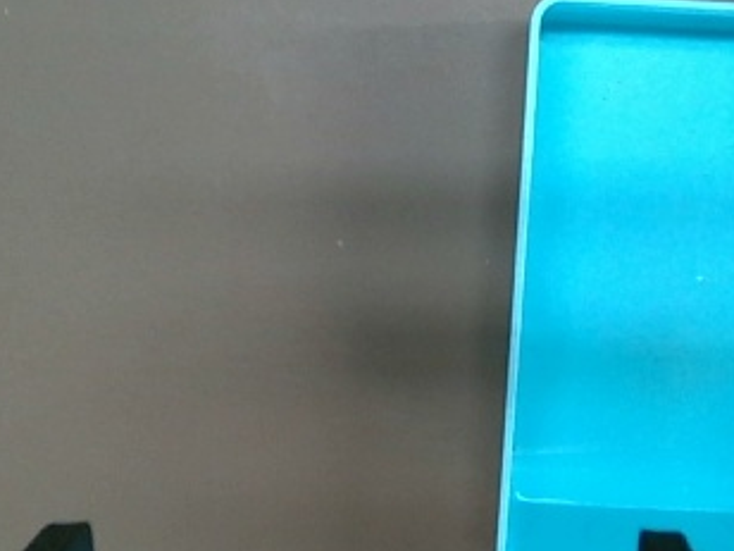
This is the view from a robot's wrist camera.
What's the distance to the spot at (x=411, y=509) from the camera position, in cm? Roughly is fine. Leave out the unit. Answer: 60
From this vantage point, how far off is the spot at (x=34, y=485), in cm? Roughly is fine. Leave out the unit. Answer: 62
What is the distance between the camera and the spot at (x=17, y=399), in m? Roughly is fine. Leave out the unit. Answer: 0.60
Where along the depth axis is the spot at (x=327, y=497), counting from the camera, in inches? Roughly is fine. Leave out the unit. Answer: 24
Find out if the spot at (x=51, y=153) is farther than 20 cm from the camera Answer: Yes.
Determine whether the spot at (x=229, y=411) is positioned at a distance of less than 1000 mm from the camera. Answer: Yes.
